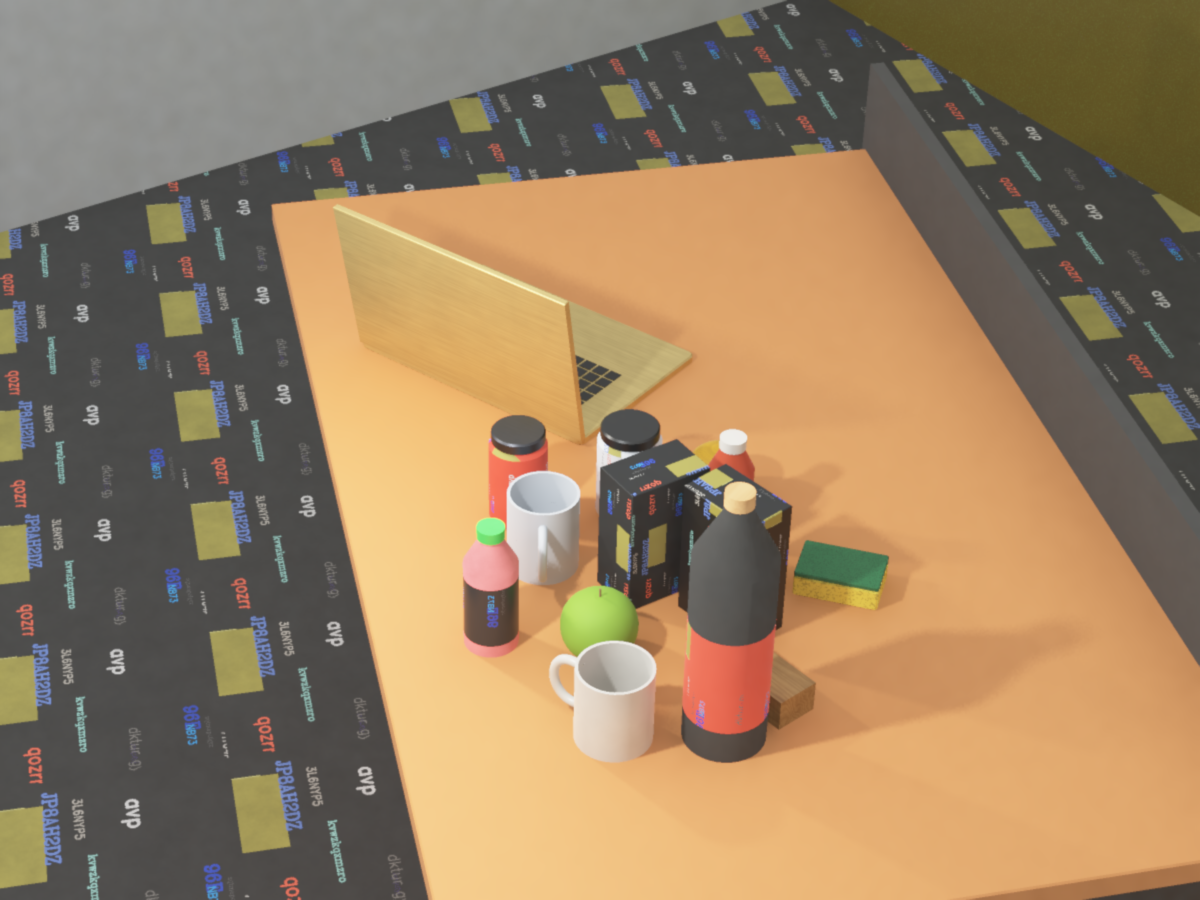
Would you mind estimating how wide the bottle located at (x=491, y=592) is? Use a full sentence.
Side to side, the width of the bottle located at (x=491, y=592) is about 6 cm.
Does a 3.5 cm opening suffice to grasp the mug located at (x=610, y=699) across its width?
nope
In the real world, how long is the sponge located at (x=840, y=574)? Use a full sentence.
Judging from the image, the sponge located at (x=840, y=574) is about 10 cm long.
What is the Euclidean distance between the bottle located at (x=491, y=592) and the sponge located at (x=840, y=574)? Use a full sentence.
The actual distance between the bottle located at (x=491, y=592) and the sponge located at (x=840, y=574) is close to 40 cm.
